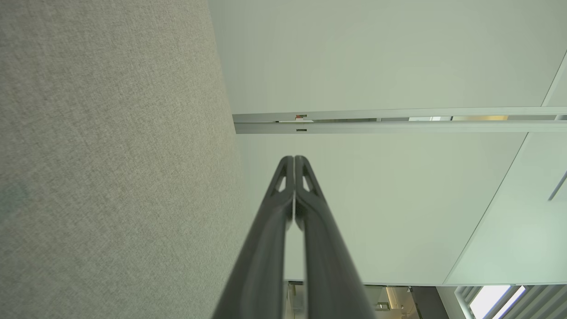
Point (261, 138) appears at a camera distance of 77.9 cm.
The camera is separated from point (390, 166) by 82.1 cm.
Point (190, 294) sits 26.7 cm from the camera.
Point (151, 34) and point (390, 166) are 82.4 cm apart.
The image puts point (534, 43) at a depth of 57.7 cm.
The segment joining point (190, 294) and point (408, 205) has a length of 91.0 cm.
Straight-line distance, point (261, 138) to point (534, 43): 87.7 cm.
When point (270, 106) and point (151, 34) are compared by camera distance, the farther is point (270, 106).
